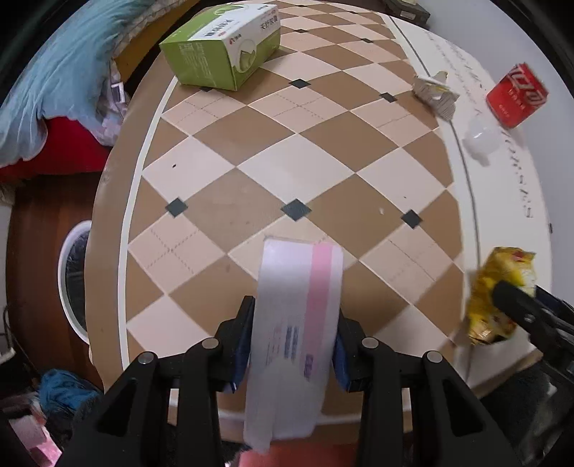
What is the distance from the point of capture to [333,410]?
119 millimetres

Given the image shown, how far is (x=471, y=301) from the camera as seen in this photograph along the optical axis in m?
0.130

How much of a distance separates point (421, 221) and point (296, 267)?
0.351 feet

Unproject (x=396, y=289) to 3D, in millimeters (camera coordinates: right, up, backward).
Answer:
(71, -30, -132)

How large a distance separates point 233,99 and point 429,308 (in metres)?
0.223

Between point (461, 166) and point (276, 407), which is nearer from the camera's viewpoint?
point (276, 407)

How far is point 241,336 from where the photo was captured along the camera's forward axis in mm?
81

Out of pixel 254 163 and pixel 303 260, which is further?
pixel 254 163

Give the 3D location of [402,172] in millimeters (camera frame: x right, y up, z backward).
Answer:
(86, 54, -144)

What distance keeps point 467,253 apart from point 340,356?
145mm

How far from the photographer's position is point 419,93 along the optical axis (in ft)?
0.500

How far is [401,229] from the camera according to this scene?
0.452 feet

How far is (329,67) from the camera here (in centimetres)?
16.1

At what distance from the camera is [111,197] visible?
13.8 cm

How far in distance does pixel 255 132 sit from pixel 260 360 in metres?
0.146

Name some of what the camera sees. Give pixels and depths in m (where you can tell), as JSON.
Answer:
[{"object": "round table", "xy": [222, 186], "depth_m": 0.140}, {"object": "green-and-white cardboard box", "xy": [222, 54]}, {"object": "crumpled white-and-yellow paper wrapper", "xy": [436, 92], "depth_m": 0.132}, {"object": "small clear plastic scrap", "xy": [480, 141]}, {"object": "white-rimmed round bin", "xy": [69, 276]}, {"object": "red soda can", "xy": [516, 94]}]

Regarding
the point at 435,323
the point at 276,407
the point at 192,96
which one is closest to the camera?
the point at 276,407

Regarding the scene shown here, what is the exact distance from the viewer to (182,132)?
0.147 m
